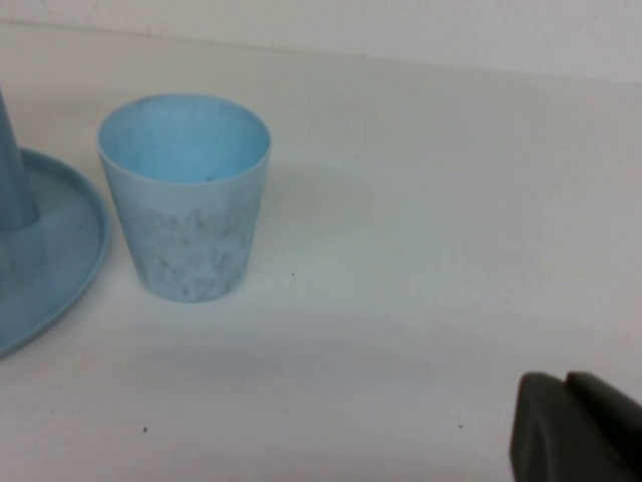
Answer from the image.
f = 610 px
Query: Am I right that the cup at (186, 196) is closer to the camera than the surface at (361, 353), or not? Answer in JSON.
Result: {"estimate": true}
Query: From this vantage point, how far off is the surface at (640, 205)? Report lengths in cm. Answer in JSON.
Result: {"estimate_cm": 44.8}
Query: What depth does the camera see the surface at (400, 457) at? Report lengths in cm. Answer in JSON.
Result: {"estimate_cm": 27.1}
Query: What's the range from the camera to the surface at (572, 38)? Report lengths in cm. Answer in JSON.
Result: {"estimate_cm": 58.4}
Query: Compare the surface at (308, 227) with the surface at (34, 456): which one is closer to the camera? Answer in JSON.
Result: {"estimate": "surface at (34, 456)"}
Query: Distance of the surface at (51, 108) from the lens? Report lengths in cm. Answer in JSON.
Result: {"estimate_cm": 45.1}
